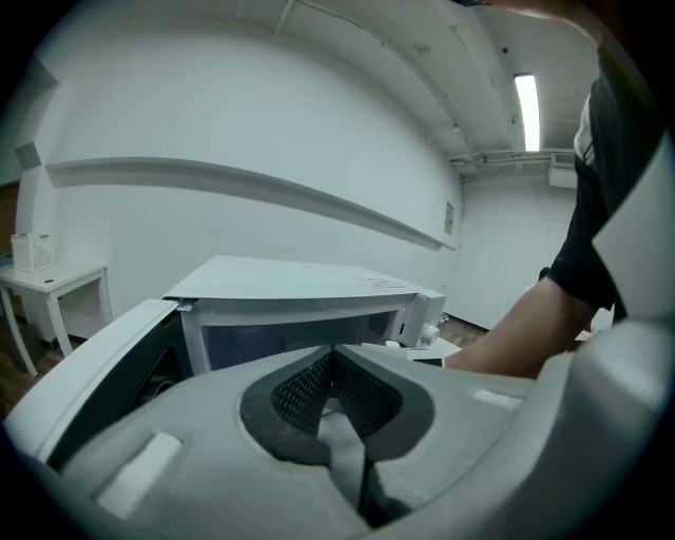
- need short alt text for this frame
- Gripper facing an open white microwave
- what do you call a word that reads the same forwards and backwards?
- It's called a palindrome.
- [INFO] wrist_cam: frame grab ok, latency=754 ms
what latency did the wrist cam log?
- The wrist cam logged a latency of 754 ms.
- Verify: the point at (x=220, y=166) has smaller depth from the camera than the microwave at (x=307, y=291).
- No
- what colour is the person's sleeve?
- Black
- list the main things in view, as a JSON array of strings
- ["gripper", "microwave", "person's arm", "side table", "basket", "ceiling light", "wall"]
